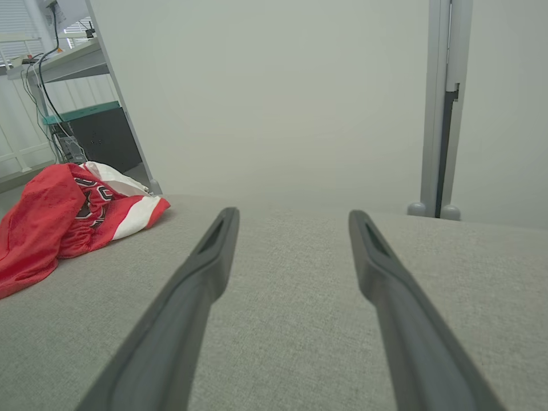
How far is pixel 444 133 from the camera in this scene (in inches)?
21.37

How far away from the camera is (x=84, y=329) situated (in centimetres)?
28.3

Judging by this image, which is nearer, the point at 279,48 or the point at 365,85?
the point at 365,85

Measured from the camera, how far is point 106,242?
0.429 metres

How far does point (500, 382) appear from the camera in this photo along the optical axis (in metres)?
0.161

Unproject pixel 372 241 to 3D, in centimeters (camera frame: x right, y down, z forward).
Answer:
(3.2, 1.2, 8.8)

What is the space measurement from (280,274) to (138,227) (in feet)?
0.880

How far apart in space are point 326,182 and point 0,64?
303.3cm

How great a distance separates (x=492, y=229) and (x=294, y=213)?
10.48 inches

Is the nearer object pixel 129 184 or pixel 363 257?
pixel 363 257

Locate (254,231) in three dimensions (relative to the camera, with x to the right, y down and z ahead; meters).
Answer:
(-0.026, 0.036, 0.394)

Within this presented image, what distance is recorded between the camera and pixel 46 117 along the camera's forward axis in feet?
5.866

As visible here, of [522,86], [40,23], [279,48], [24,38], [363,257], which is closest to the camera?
[363,257]

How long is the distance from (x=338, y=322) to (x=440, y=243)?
165 millimetres

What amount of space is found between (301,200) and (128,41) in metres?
0.719

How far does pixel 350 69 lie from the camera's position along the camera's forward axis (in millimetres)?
574

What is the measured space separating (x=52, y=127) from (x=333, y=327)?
2.290 meters

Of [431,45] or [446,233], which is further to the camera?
[431,45]

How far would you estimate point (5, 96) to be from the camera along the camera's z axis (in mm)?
2372

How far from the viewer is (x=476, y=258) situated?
10.53 inches

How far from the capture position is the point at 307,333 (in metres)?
0.225

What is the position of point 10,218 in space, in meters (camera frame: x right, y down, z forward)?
(-0.356, 0.018, 0.392)

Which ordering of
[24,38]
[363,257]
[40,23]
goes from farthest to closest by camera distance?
1. [24,38]
2. [40,23]
3. [363,257]
